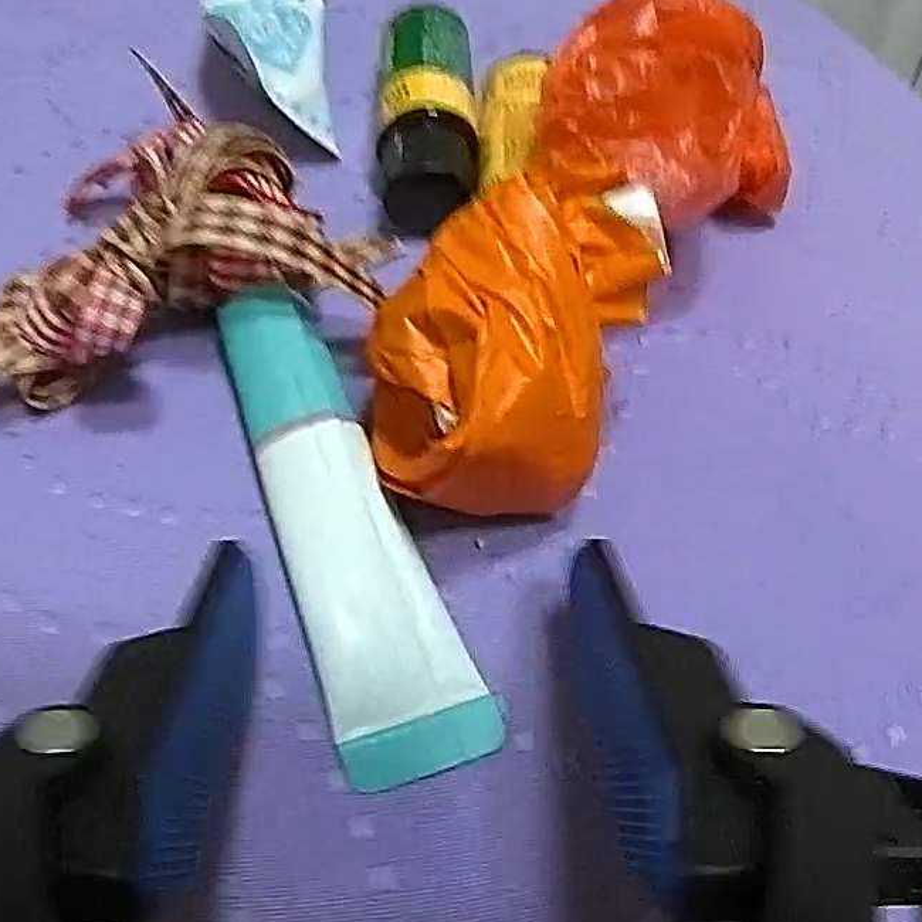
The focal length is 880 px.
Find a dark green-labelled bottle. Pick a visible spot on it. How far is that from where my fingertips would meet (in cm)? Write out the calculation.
Where the fingertips would meet: pixel (417, 579), depth ≈ 13.1 cm
Dark green-labelled bottle: pixel (423, 114), depth ≈ 18.8 cm
Ahead = object depth − fingertip depth = 18.8 − 13.1 = 5.7 cm
Right of the fingertips ≈ 0.1 cm
Down from the fingertips ≈ -8.7 cm
Straight-line distance = √(ahead² + right² + down²) = √(5.7² + 0.1² + (-8.7)²) = 10.4 cm
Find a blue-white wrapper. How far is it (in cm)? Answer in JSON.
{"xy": [277, 0], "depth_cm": 21.9}
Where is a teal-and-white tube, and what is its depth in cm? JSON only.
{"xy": [362, 552], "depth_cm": 13.1}
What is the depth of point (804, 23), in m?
0.29
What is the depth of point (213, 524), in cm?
14.2
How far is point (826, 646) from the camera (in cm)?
13.0
